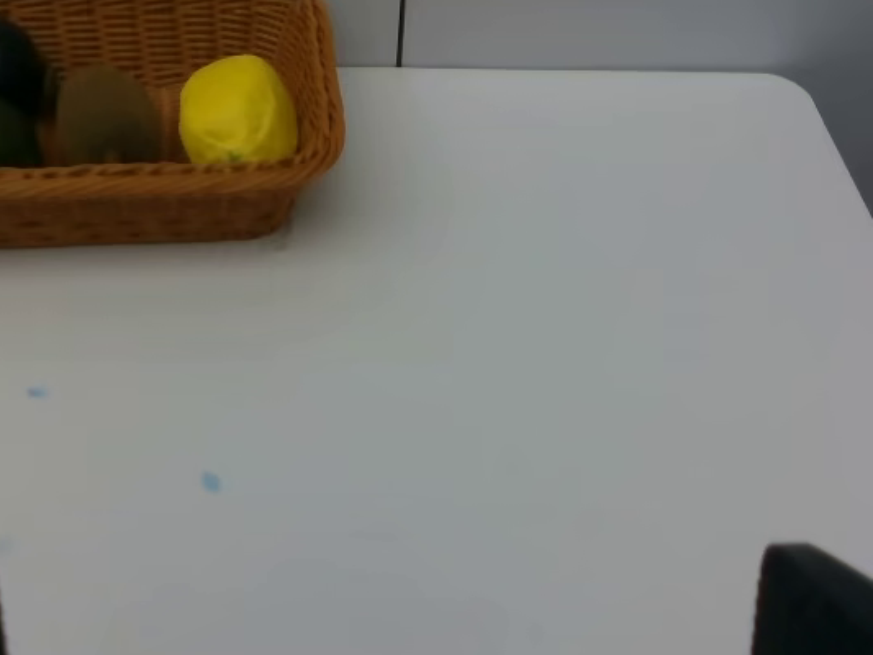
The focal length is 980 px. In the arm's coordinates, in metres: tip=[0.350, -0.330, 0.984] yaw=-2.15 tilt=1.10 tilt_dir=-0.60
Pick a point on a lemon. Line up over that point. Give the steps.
Lemon: pixel (238, 108)
Where the gripper would land: below the picture
Gap right in the picture ~ -0.049 m
Gap up in the picture ~ 0.334 m
Picture right, in the arm's axes = (cos(yaw), sin(yaw)) = (cos(-2.15), sin(-2.15)) = (-0.547, -0.837)
Picture up, in the arm's axes = (-sin(yaw), cos(yaw)) = (0.837, -0.547)
Move = gap right * picture right + gap up * picture up = -0.049 * (-0.547, -0.837) + 0.334 * (0.837, -0.547) = (0.306, -0.142) m
Goal = tip + move = (0.350, -0.330) + (0.306, -0.142) = (0.656, -0.472) m
Length of the move = sqrt(0.306**2 + (-0.142)**2) = 0.337 m
Already lined up (within 0.02 m)? 0.337 >= 0.02, so no
